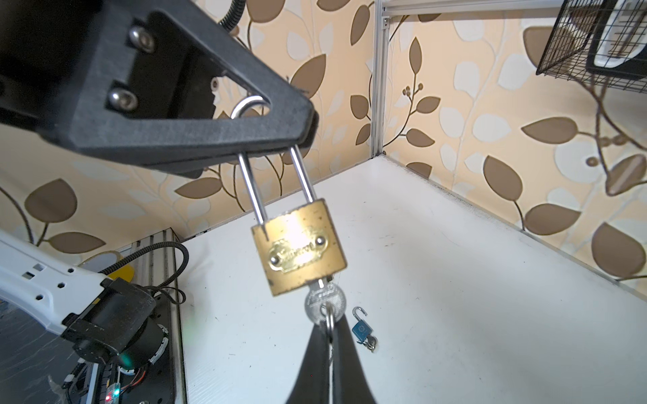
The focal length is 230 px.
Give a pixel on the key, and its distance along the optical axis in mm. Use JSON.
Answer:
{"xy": [325, 297], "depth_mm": 85}

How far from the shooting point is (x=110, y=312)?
29.8 centimetres

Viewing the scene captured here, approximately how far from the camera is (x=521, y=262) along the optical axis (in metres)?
0.468

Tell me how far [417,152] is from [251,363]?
0.684m

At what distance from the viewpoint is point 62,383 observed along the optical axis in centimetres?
34.8

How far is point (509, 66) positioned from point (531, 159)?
0.190 meters

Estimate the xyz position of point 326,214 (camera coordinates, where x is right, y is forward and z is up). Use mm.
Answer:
(-2, 82, -6)

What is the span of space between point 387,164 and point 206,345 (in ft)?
2.222

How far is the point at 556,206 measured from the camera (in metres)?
0.484

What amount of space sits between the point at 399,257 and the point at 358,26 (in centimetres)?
61.6

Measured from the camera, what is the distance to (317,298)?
8.5 centimetres

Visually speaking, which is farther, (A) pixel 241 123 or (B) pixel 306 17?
(B) pixel 306 17

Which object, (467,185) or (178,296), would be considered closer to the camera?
(178,296)

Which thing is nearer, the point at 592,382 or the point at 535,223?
the point at 592,382

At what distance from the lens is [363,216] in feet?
1.997

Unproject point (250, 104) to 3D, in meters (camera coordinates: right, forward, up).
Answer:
(-0.033, 0.091, 0.035)

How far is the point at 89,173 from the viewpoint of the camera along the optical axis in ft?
1.587

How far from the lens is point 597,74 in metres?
0.283
